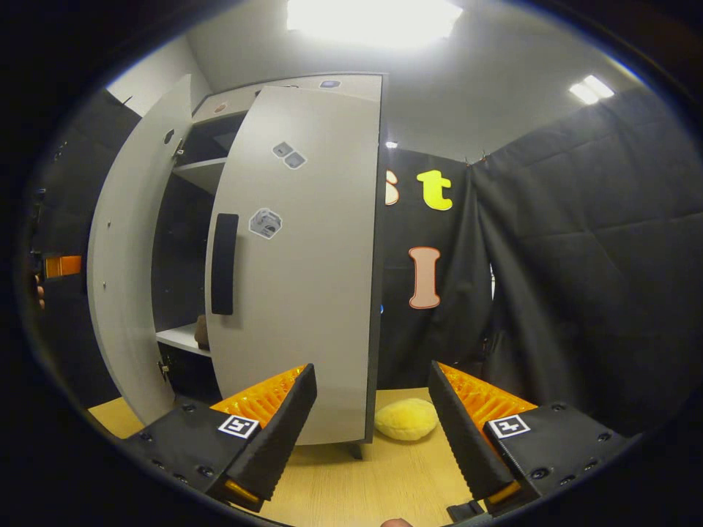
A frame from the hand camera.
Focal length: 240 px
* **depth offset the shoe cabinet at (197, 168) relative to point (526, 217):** -267 mm
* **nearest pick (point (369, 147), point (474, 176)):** Point (369, 147)
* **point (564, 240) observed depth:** 523 mm
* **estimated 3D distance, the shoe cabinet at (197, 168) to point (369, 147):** 420 mm
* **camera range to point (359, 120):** 356 mm
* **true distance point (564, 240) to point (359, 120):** 734 mm
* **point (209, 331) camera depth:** 286 mm
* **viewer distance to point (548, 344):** 554 mm
